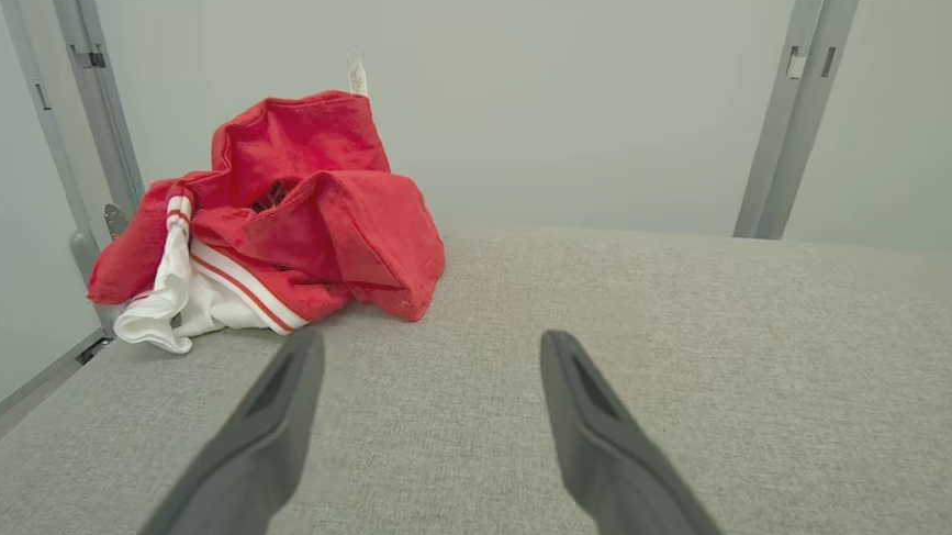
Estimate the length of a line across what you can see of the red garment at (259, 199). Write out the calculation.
True span: about 13.7 cm
Endpoints: (252, 108), (270, 319)
Span in pixels = sqrt((270 - 252)^2 + (319 - 108)^2) = 212 px
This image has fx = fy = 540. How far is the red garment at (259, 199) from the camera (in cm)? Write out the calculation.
Depth = focal length * true span / span in pixels = 540 * 13.7 / 212 = 34.9 cm
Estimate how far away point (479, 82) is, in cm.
68.9
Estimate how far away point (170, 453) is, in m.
0.259
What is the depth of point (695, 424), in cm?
26.7
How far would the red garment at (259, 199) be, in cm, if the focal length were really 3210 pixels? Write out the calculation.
Depth = focal length * true span / span in pixels = 3210 * 13.7 / 212 = 207.4 cm
